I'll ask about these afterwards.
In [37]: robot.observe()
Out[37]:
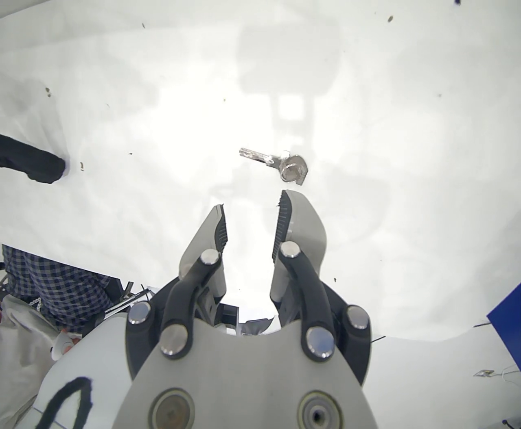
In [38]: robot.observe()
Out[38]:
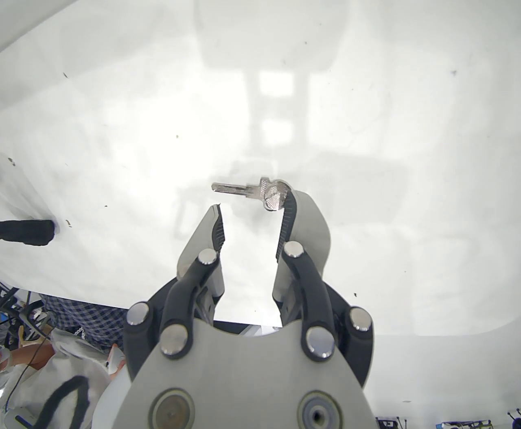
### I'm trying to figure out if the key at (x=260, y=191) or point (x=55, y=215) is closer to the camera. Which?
The key at (x=260, y=191).

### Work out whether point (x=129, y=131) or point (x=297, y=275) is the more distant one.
Point (x=129, y=131).

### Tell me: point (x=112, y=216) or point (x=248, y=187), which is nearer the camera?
Point (x=248, y=187).

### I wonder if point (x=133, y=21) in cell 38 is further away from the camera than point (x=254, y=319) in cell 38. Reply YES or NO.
NO.

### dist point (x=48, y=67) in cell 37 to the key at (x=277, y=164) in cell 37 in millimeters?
About 245 mm.

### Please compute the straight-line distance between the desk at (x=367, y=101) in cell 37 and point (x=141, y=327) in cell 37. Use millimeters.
About 189 mm.

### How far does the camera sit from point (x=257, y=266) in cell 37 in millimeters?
About 255 mm.

